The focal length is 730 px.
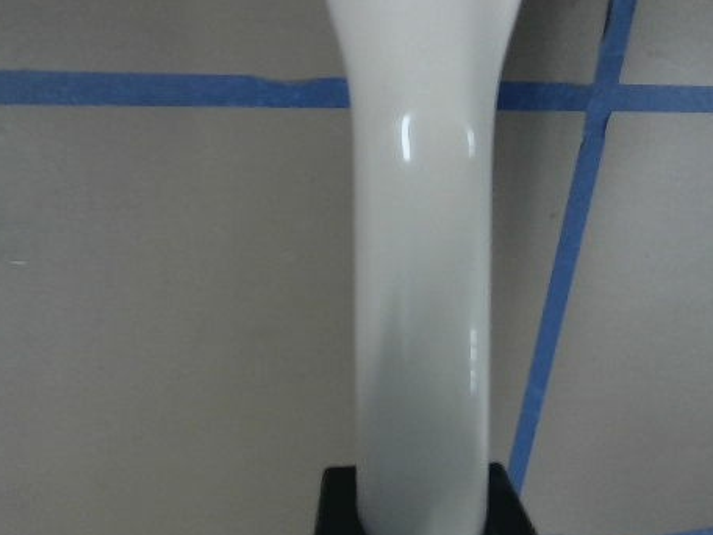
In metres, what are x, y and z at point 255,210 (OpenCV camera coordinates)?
(-0.034, -0.019, 0.243)

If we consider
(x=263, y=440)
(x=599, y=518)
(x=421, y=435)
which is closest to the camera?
(x=421, y=435)

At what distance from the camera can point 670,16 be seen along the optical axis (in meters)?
0.245

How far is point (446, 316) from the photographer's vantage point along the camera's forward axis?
120 mm

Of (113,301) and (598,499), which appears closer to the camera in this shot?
(113,301)

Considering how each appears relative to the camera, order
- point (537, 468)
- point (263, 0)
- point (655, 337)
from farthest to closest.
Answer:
point (537, 468) > point (655, 337) > point (263, 0)

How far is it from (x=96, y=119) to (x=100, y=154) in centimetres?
1.1

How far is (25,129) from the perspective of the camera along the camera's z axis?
0.213 meters

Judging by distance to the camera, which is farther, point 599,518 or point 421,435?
point 599,518

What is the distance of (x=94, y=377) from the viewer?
25.9cm

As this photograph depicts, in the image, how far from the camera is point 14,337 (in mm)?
244

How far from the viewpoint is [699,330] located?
1.047 feet

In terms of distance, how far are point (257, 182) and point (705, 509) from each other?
30.2cm

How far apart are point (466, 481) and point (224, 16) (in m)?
0.151

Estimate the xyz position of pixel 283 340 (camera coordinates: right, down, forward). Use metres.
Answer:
(-0.027, 0.027, 0.270)

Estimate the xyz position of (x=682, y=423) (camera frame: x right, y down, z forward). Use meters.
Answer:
(0.155, 0.074, 0.346)

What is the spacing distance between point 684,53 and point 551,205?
69 mm

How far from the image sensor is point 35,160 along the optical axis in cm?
21.8

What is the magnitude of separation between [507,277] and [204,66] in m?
0.138

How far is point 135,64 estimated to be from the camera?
0.212 meters

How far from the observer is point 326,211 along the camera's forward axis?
24.9cm

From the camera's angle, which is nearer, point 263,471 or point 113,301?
point 113,301

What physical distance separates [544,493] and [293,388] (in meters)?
0.143
